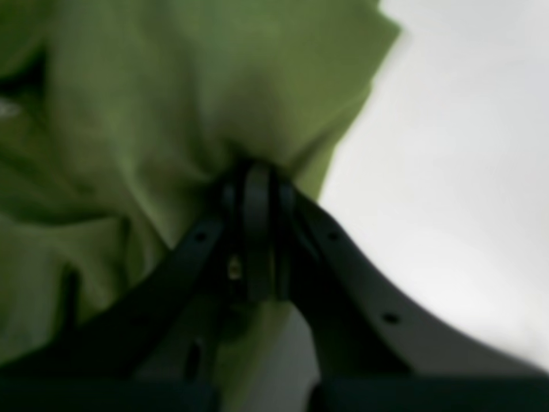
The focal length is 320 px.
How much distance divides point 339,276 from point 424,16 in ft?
0.382

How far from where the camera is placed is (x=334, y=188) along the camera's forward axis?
128 mm

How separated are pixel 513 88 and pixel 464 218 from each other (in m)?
0.050

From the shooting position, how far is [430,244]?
118 mm

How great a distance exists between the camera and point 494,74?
11.7 cm

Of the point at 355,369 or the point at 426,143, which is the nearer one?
the point at 355,369

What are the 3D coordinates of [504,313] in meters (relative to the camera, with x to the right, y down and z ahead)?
(0.079, 0.037, 0.110)

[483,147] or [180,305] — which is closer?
[180,305]

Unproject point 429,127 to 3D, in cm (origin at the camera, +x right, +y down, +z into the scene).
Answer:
(5.9, -3.0, 12.2)

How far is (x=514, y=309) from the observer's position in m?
0.109

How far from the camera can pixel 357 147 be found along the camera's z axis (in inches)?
5.03

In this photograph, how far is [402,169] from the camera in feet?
0.405

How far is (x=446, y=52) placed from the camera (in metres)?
0.123

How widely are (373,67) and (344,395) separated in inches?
4.69

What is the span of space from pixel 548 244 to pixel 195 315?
0.385 ft

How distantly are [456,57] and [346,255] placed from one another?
0.318 ft

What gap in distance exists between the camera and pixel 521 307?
109 mm

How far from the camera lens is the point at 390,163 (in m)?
0.125

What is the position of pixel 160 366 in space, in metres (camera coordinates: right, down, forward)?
(-0.019, 0.027, 0.053)

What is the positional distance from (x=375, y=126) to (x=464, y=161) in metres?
0.035
